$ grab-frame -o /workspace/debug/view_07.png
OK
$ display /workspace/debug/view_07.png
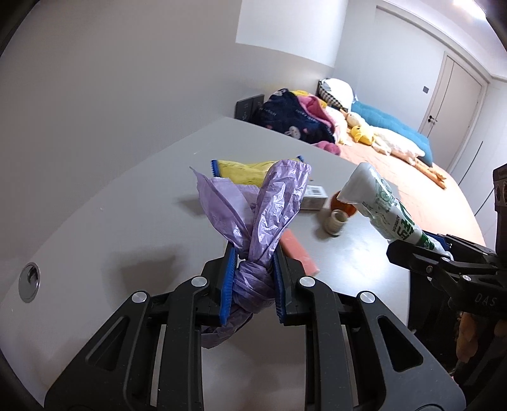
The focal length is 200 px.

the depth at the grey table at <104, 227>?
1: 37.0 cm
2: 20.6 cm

2

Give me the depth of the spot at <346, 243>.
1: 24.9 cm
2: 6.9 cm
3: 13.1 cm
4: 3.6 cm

1

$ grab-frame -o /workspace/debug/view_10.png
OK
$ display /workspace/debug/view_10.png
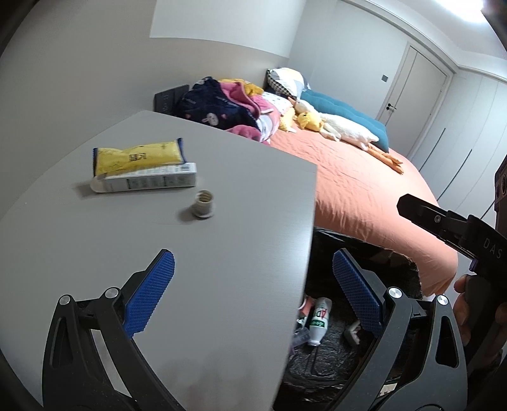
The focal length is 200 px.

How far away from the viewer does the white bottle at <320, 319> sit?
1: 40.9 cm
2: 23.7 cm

1

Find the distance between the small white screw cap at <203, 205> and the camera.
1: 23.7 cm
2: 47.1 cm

1

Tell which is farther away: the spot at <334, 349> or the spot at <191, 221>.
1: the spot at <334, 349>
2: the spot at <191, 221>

1

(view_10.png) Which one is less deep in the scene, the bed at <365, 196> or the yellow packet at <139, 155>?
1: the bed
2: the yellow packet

2

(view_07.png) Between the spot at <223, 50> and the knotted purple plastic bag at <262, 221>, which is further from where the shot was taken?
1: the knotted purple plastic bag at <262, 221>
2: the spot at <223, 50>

2

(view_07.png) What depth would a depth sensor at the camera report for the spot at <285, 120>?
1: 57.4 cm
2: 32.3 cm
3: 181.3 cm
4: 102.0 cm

1

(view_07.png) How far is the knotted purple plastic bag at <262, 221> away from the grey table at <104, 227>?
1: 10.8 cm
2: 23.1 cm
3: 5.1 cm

2

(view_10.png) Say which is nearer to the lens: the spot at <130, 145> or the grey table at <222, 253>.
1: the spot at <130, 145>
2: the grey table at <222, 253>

2

